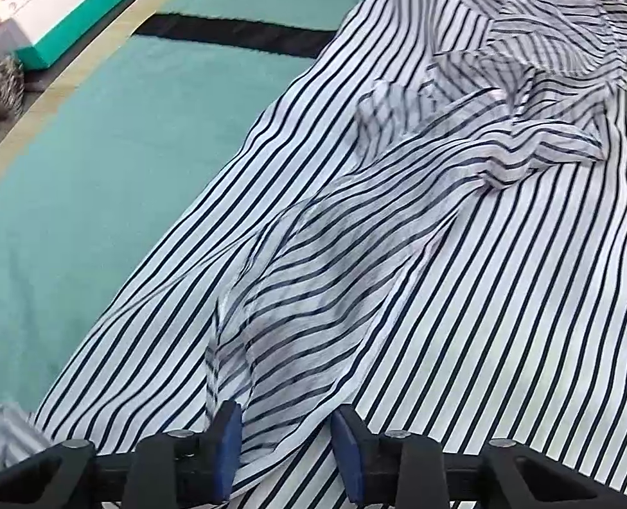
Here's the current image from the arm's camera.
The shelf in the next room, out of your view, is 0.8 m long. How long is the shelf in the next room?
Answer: 0.8 m
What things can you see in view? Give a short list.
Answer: Striped cloth, green surface, black strip, white-and-green object, gripper fingers
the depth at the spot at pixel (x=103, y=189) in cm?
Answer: About 23.5 cm.
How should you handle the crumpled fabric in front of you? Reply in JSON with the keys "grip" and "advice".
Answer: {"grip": "light pinch", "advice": "Grasp a loose fold or edge, lift slowly and avoid snagging the cloth before spreading it flat."}
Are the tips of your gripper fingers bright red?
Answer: No, they're dark blue.
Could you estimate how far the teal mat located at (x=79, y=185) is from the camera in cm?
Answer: About 24.1 cm.
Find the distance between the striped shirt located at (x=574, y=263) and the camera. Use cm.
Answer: About 16.7 cm.
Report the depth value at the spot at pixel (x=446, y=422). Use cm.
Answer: About 13.6 cm.
